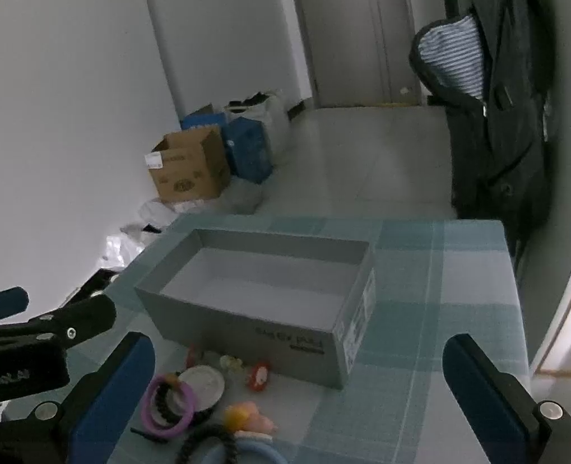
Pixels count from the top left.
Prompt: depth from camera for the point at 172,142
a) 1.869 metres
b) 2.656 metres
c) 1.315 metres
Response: c

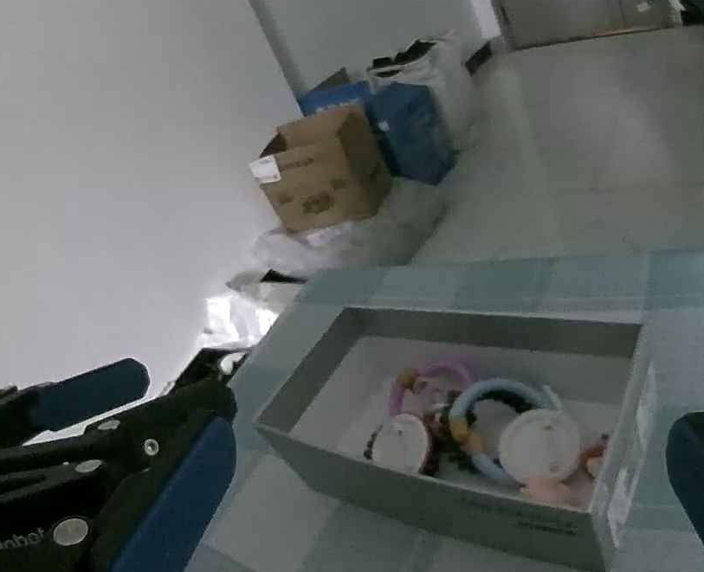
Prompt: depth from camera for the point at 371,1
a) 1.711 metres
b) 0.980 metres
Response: a

